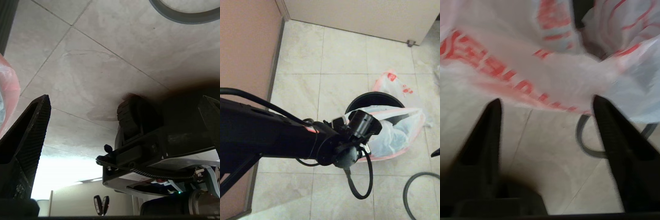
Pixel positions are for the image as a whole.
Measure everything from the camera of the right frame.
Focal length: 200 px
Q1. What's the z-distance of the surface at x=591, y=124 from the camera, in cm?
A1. Roughly 61 cm

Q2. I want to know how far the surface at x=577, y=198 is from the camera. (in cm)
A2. Roughly 83 cm

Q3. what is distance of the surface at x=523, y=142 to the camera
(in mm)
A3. Roughly 567 mm

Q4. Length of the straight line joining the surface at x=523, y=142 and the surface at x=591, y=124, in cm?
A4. Roughly 21 cm

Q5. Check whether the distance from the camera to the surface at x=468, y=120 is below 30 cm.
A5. No

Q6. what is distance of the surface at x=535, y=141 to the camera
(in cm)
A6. Roughly 58 cm

